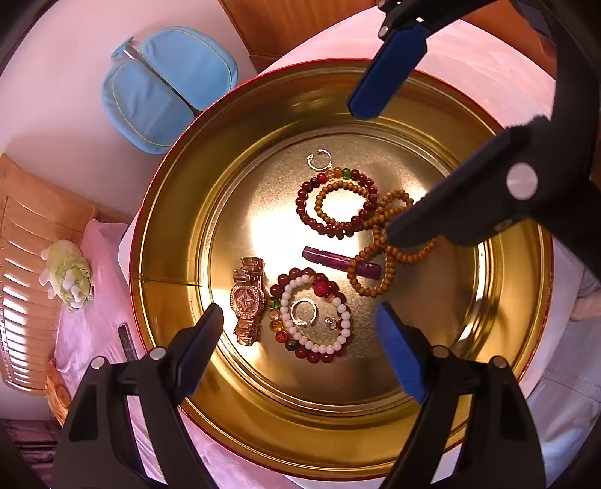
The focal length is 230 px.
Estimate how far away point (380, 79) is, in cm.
8.1
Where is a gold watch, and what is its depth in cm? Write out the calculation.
Pixel: (247, 298)
Opposite edges: (247, 256), (247, 345)
Span in the image = 345 - 256 = 89 px
Physical span ≈ 7.4 cm
Depth = focal length × physical span / span in the image = 230 × 7.4 / 89 = 19.1 cm
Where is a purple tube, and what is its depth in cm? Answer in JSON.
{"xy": [370, 270], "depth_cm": 16.5}
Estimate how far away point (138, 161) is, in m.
0.85
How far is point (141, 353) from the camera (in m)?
0.48
